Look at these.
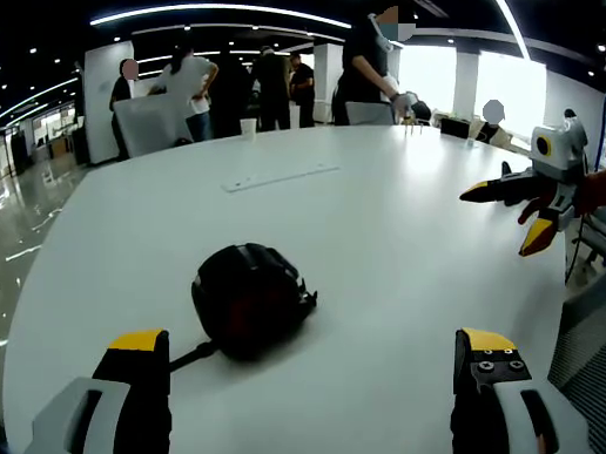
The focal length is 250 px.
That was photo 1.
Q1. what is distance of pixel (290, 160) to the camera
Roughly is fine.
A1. 713mm

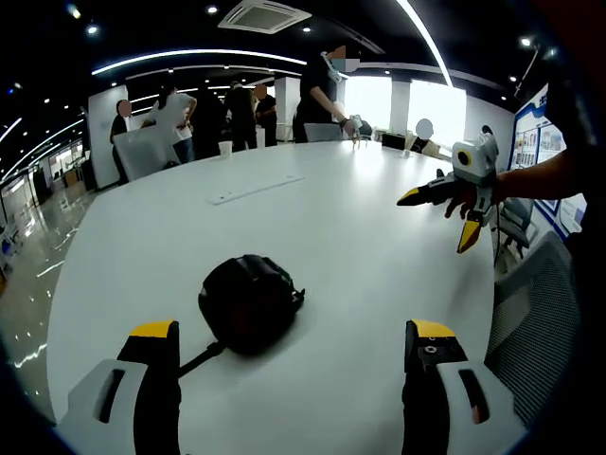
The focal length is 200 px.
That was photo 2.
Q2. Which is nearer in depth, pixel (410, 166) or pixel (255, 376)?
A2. Pixel (255, 376)

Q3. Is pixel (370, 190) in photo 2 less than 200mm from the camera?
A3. No

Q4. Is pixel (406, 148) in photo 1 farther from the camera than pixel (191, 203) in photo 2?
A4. Yes

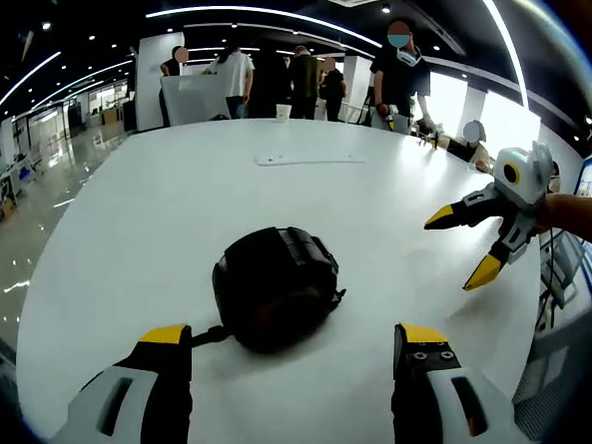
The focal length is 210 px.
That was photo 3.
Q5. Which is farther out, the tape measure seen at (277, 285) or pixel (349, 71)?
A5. Pixel (349, 71)

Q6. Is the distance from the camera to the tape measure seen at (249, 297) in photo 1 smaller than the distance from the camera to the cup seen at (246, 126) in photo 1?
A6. Yes

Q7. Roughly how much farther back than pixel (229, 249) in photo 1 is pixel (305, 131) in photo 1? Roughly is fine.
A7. 979mm

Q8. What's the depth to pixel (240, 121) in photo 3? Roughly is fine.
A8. 919mm

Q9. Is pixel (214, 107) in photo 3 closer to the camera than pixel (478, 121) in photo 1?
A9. Yes

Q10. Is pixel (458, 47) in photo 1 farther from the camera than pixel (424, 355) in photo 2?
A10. Yes

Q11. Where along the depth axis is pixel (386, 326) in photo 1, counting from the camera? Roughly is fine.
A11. 223mm

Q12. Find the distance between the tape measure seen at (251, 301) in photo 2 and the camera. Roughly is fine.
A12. 145mm

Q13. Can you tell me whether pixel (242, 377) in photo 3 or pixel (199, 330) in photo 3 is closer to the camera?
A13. Pixel (242, 377) in photo 3

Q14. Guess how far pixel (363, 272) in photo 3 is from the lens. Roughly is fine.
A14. 232mm

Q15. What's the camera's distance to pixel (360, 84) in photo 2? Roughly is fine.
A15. 4773mm

